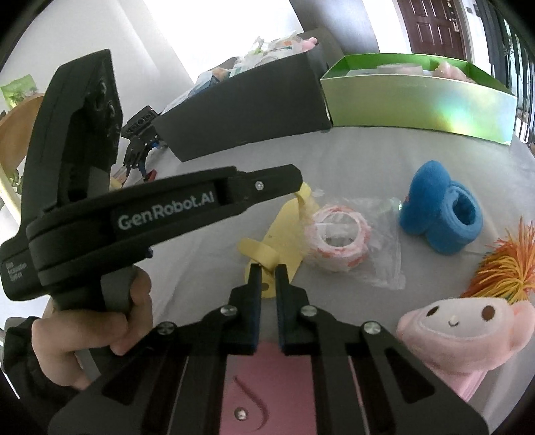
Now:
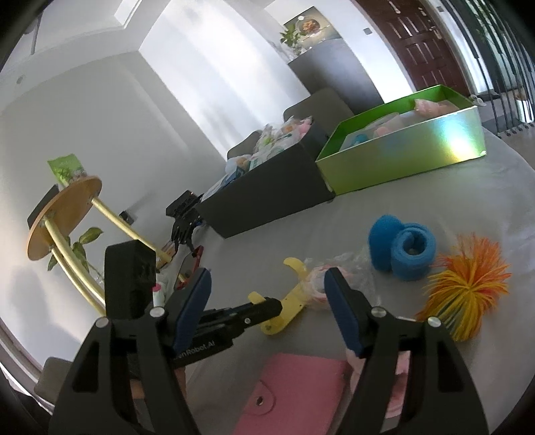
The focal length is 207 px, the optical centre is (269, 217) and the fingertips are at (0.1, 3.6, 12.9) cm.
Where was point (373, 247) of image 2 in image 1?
[422, 197]
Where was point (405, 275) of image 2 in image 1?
[444, 246]
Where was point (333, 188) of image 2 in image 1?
[332, 116]
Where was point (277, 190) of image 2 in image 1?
[260, 105]
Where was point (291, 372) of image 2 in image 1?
[286, 377]
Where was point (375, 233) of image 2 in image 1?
[429, 179]
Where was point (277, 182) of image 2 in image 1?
[263, 96]
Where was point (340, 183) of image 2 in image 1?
[342, 113]
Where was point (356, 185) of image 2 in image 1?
[362, 121]
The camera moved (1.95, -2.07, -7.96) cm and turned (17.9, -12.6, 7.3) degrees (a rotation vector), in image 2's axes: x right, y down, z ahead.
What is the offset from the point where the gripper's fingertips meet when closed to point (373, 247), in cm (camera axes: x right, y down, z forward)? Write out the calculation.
In image 1: (422, 197)
Lens distortion: too large to triangulate
Estimated depth ≈ 15.8 cm
Right of the camera ≈ 8.9 cm
Down from the camera ≈ 2.5 cm
Offset = (right, down, depth) - fingertips = (8.9, 2.5, 15.8) - (0.1, 3.6, 12.9) = (8.8, -1.1, 2.9) cm
Between the fingers? no
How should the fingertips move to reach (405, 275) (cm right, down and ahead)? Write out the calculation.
In image 1: (444, 246)
Lens distortion: too large to triangulate
Estimated depth ≈ 13.8 cm
Right of the camera ≈ 11.2 cm
Down from the camera ≈ 4.8 cm
Offset = (right, down, depth) - fingertips = (11.2, 4.8, 13.8) - (0.1, 3.6, 12.9) = (11.1, 1.2, 0.9) cm
Between the fingers? no
